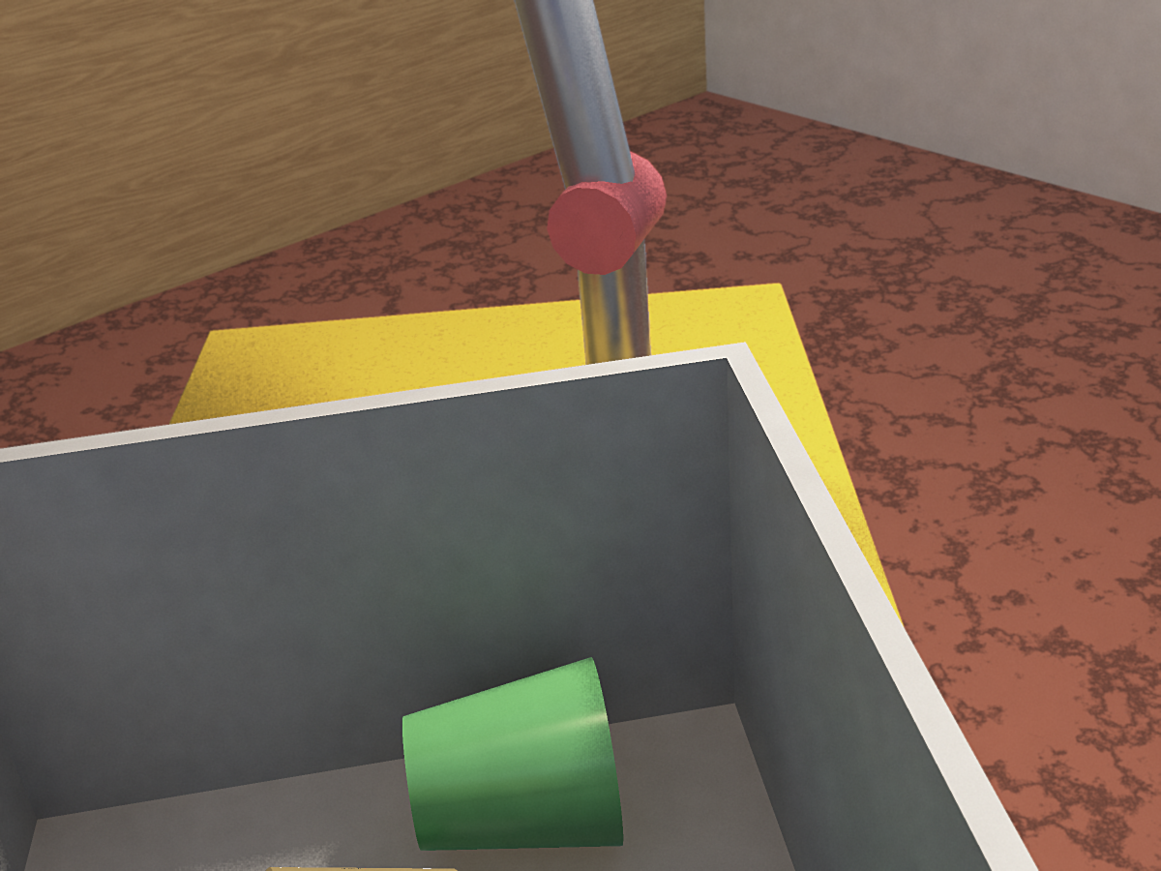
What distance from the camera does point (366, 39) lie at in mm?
3113

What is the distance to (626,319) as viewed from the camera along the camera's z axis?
2.798 ft

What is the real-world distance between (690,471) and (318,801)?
0.858ft

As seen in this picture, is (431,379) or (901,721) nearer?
(901,721)

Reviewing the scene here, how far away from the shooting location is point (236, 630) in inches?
26.10

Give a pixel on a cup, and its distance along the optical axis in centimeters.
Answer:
(516,766), 61.3 centimeters

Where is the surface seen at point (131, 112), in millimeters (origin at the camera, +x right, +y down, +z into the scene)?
(-941, -676, 2816)

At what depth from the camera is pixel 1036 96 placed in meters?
3.072

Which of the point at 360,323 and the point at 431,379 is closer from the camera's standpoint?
the point at 431,379

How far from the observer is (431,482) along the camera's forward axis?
2.085 ft

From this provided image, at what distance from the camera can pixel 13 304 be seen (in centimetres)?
280.2

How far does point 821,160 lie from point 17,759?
295.7 cm

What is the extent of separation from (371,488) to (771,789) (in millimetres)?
249

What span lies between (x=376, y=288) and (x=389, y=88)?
57.1 cm

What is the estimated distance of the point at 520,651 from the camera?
0.697 m

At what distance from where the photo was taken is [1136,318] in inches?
100.74

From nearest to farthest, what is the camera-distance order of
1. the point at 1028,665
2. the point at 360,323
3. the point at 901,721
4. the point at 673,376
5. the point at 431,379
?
the point at 901,721 → the point at 673,376 → the point at 431,379 → the point at 360,323 → the point at 1028,665

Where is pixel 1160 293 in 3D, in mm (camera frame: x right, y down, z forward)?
(1137, -278, 2636)
